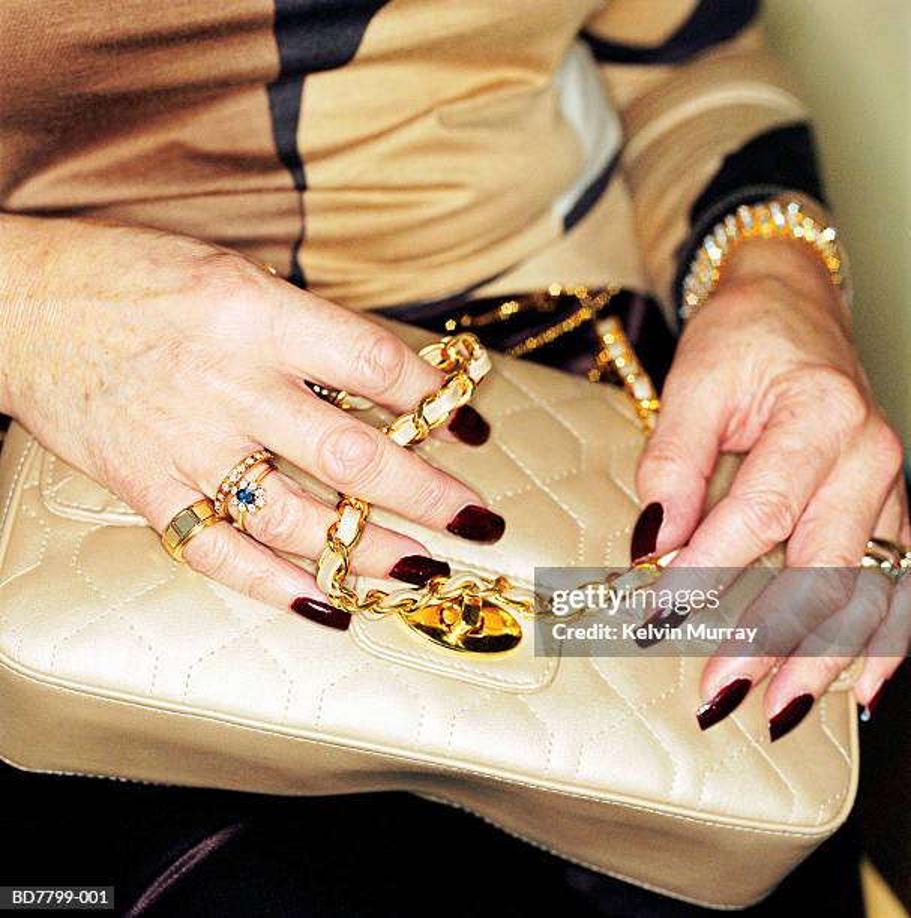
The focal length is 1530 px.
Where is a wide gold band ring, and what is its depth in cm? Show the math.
Pixel: (188, 527)
Edges: (165, 549), (212, 504)
Size in the image = √((212 - 165)² + (549 - 504)²) = 65 px
Real size ≈ 2.1 cm
Depth = focal length × real size / size in the image = 1530 × 2.1 / 65 = 49.4 cm
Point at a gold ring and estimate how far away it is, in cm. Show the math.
Pixel: (249, 497)
Edges: (234, 525), (270, 462)
Size in the image = √((270 - 234)² + (525 - 462)²) = 73 px
Real size ≈ 2.3 cm
Depth = focal length × real size / size in the image = 1530 × 2.3 / 73 = 48.2 cm
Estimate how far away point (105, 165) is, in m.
0.533
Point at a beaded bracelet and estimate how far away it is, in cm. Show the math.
Pixel: (757, 228)
Edges: (683, 279), (832, 227)
Size in the image = √((832 - 683)² + (279 - 227)²) = 158 px
Real size ≈ 6.6 cm
Depth = focal length × real size / size in the image = 1530 × 6.6 / 158 = 63.9 cm
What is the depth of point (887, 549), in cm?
57.2
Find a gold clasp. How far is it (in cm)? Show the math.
Pixel: (467, 624)
Edges: (401, 614), (521, 632)
Size in the image = √((521 - 401)² + (632 - 614)²) = 121 px
Real size ≈ 4.0 cm
Depth = focal length × real size / size in the image = 1530 × 4.0 / 121 = 50.6 cm
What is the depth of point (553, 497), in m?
0.542
